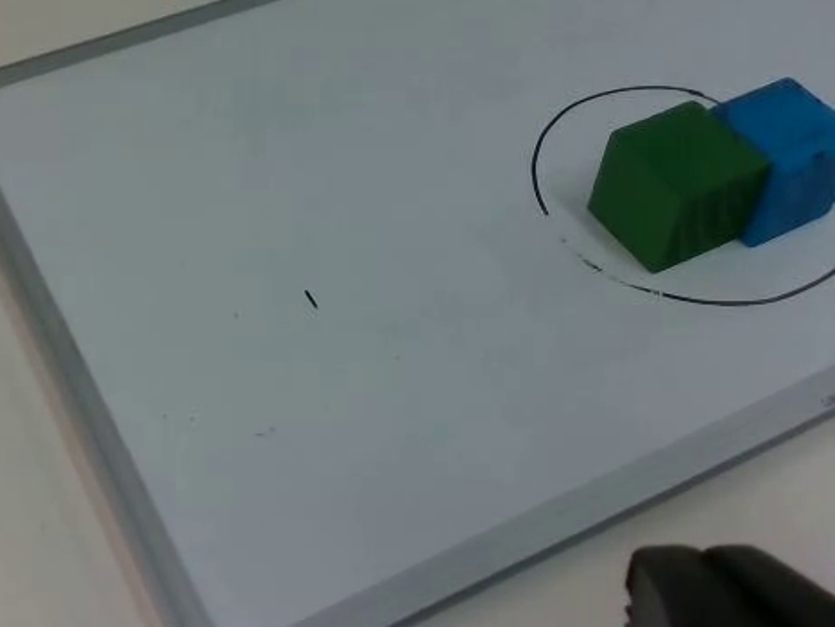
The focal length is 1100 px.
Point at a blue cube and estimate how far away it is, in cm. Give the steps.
Location: (776, 117)
Edge pixels: (768, 86), (798, 226)
Size in pixels = √((798 - 768)² + (226 - 86)²) = 143 px
Actual size ≈ 6.7 cm
Depth = focal length × actual size / size in pixels = 1100 × 6.7 / 143 = 51.5 cm
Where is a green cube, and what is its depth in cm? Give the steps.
Location: (678, 188)
Edge pixels: (622, 130), (731, 239)
Size in pixels = √((731 - 622)² + (239 - 130)²) = 154 px
Actual size ≈ 7.3 cm
Depth = focal length × actual size / size in pixels = 1100 × 7.3 / 154 = 52.1 cm
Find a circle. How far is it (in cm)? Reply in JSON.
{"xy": [733, 276], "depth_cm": 50.9}
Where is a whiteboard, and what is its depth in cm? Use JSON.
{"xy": [359, 380], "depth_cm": 47.7}
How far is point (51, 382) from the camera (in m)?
0.48
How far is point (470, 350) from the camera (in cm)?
48.6
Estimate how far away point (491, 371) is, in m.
0.48
